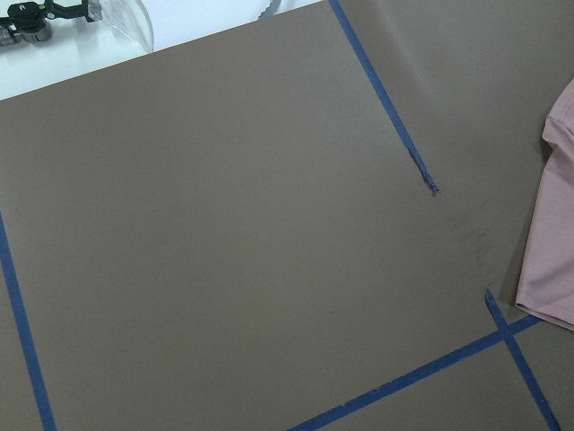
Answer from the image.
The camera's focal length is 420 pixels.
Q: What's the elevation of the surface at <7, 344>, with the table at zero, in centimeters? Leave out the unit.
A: 0.0
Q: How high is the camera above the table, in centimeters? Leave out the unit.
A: 39.2
